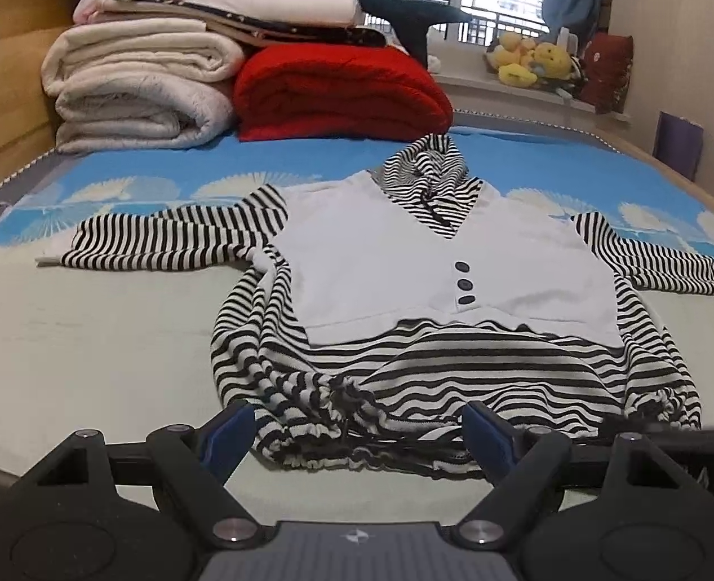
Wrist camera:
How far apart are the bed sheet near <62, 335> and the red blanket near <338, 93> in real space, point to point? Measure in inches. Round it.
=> 33 inches
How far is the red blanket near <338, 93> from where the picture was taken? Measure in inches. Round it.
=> 38 inches
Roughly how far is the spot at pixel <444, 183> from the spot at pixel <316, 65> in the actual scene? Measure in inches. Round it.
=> 18 inches
